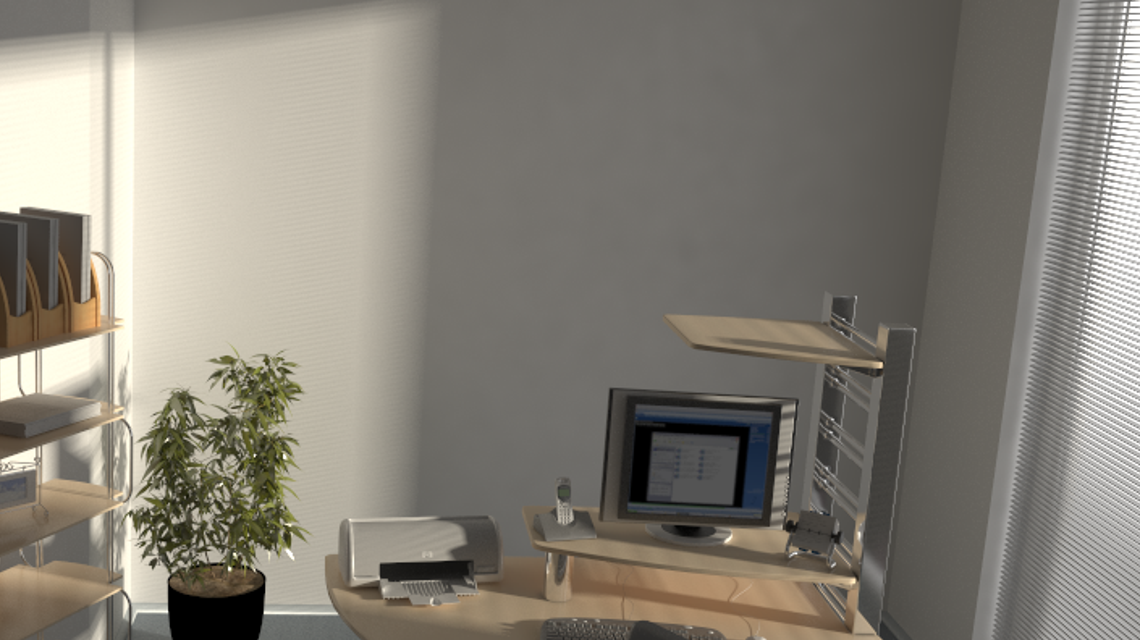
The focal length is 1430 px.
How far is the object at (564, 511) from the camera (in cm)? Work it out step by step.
Endpoints: (565, 477), (565, 540)
Real size ≈ 17.6 cm
Apparent size = 540 - 477 = 63 px
Distance from the camera = focal length * real size / apparent size = 1430 * 17.6 / 63 = 399.5 cm
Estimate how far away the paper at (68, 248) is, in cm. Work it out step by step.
Endpoints: (24, 206), (83, 303)
Real size ≈ 30.1 cm
Apparent size = sqrt((83 - 24)^2 + (303 - 206)^2) = 114 px
Distance from the camera = focal length * real size / apparent size = 1430 * 30.1 / 114 = 377.6 cm
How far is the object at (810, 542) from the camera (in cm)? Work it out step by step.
Endpoints: (830, 514), (831, 569)
Real size ≈ 14.7 cm
Apparent size = sqrt((831 - 830)^2 + (569 - 514)^2) = 55 px
Distance from the camera = focal length * real size / apparent size = 1430 * 14.7 / 55 = 382.2 cm
